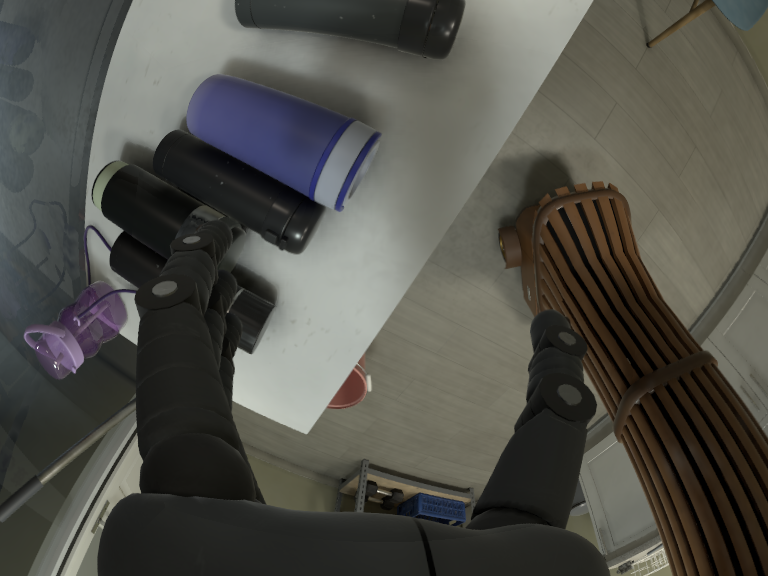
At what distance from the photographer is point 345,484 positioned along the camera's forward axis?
189.1 centimetres

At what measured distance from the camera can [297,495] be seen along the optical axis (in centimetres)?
179.1

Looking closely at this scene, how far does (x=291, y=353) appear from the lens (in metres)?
0.440

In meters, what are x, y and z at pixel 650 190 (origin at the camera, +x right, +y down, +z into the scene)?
(1.064, -0.389, 0.943)

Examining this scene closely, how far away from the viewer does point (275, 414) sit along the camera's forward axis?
517 millimetres

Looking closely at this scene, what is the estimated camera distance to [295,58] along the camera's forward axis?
0.258 meters

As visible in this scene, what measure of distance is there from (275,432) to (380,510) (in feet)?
3.238

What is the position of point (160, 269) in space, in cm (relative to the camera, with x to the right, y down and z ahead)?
(-26.5, -2.2, 32.0)

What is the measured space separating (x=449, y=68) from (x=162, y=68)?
0.326m

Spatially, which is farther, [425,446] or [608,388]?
[425,446]

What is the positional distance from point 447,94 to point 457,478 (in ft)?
7.518

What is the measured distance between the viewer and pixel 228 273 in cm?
13.0

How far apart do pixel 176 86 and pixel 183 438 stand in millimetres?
401

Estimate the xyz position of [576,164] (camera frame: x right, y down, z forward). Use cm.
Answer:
(68.0, -43.6, 94.6)

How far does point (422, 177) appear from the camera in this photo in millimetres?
314

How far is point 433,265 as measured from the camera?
46.44 inches

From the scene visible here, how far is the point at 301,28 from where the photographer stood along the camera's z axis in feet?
0.697

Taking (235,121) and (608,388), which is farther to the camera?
(608,388)

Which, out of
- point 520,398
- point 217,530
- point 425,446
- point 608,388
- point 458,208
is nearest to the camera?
point 217,530

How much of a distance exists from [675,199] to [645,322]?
879mm

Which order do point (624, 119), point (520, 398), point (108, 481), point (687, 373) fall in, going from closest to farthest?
point (687, 373) → point (108, 481) → point (624, 119) → point (520, 398)

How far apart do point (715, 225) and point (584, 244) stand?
44.07 inches
